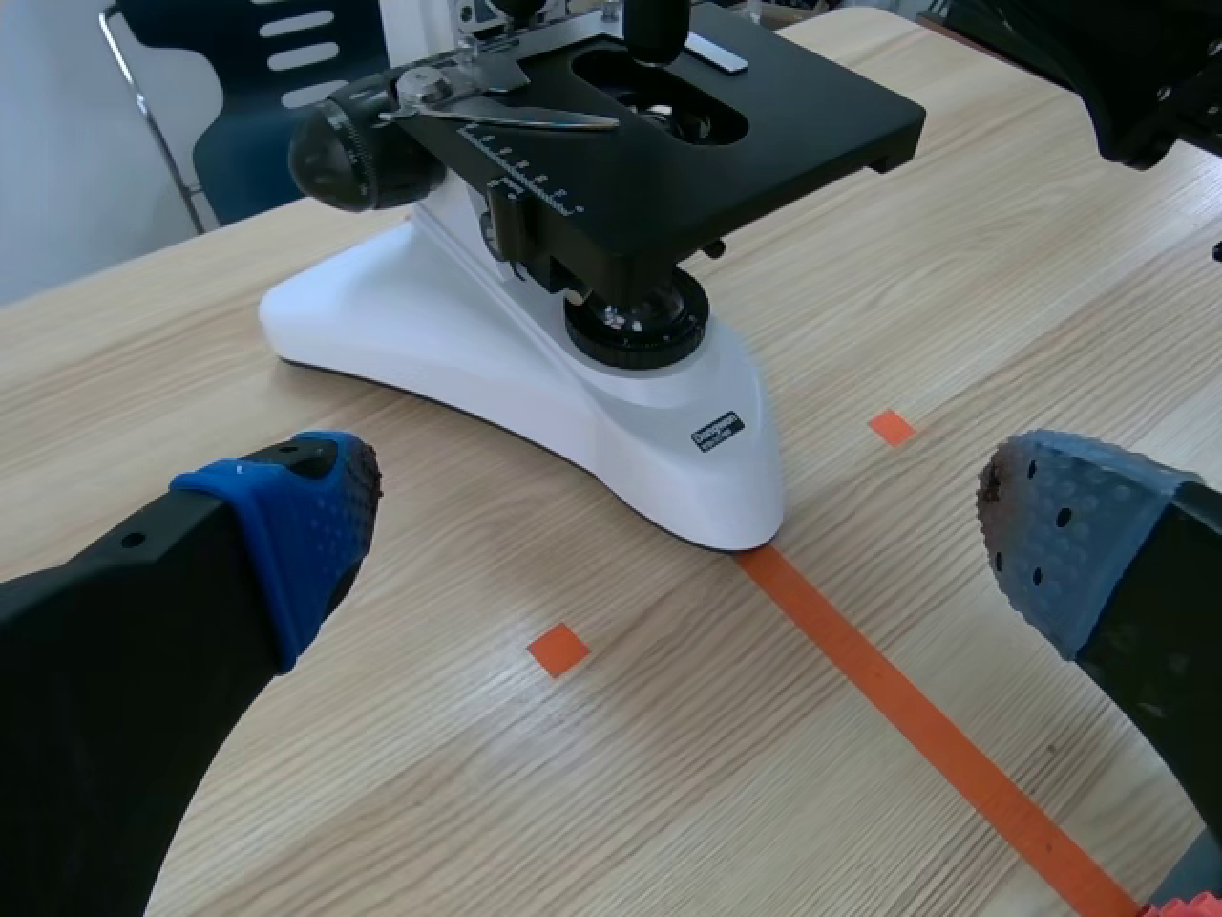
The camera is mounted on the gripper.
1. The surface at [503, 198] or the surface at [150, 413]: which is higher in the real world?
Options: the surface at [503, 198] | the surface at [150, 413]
the surface at [503, 198]
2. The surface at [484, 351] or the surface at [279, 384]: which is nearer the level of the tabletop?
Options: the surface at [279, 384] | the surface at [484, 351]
the surface at [279, 384]
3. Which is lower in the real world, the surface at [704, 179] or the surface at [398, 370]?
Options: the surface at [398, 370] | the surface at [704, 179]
the surface at [398, 370]
